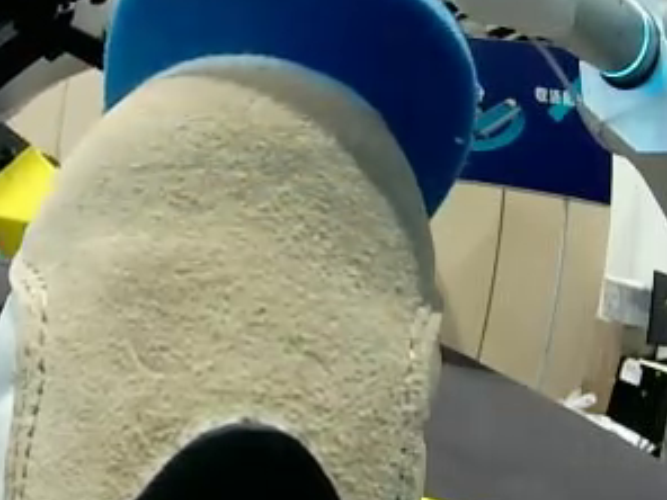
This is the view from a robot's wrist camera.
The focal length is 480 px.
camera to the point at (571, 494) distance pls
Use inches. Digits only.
8.0
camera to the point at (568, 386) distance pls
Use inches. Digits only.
102.0
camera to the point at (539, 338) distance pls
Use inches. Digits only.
99.7
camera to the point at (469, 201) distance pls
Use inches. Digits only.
97.4
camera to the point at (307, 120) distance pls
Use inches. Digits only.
2.6
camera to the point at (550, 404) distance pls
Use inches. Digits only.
14.5
